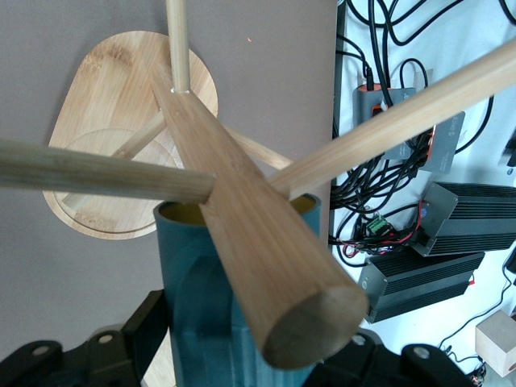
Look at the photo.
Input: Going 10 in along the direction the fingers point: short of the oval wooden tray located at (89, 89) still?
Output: no
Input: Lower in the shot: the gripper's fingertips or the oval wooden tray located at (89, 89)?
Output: the gripper's fingertips
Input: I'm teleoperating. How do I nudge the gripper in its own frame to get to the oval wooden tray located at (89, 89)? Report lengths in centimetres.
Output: left: 13.9 cm, up: 14.6 cm, forward: 11.9 cm
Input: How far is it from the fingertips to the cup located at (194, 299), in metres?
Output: about 0.063 m
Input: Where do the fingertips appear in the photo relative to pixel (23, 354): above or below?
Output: above
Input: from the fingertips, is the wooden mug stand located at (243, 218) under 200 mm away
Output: yes
